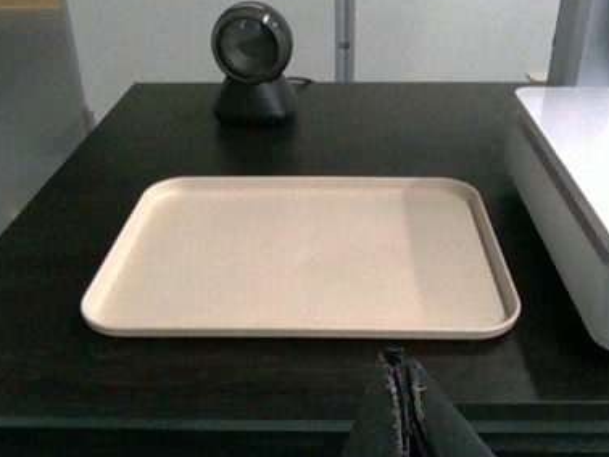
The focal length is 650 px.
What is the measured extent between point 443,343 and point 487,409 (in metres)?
0.057

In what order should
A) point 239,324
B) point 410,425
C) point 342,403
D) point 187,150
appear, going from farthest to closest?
point 187,150, point 239,324, point 342,403, point 410,425

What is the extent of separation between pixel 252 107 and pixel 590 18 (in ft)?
1.216

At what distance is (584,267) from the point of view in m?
0.400

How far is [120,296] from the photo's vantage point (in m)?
0.475

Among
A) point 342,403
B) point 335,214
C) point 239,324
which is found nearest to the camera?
point 342,403

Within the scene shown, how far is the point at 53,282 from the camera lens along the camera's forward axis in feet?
1.634

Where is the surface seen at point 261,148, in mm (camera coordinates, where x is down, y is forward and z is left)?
(-86, 699, 45)

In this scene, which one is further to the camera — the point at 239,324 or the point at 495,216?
the point at 495,216

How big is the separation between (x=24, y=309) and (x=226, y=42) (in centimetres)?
38.8

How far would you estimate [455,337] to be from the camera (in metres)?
0.413

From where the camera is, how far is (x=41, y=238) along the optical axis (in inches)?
21.86

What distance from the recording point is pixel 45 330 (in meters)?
0.451

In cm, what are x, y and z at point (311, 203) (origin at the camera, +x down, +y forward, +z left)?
(-2.3, 58.5, -0.7)

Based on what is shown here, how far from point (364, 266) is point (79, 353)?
0.211m

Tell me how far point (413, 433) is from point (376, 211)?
19.36 inches

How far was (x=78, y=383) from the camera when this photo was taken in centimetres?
40.5

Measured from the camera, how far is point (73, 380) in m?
0.408

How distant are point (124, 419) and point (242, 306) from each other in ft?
0.361

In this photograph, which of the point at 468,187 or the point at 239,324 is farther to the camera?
the point at 468,187

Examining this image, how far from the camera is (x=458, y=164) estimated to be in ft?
2.125

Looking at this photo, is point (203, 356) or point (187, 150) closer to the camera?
point (203, 356)

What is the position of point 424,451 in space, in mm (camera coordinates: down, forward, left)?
(27, 78, -15)
